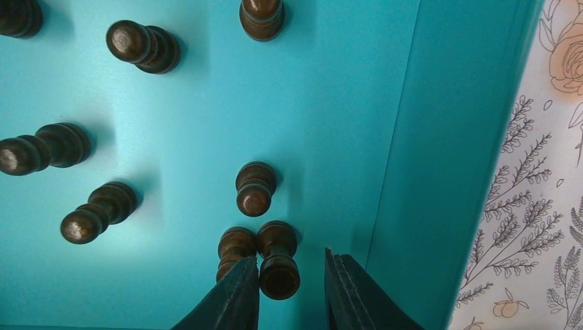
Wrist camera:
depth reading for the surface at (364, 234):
12.7 cm
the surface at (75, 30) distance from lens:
9.8 cm
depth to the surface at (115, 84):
10.4 cm
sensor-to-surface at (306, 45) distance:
10.6 cm
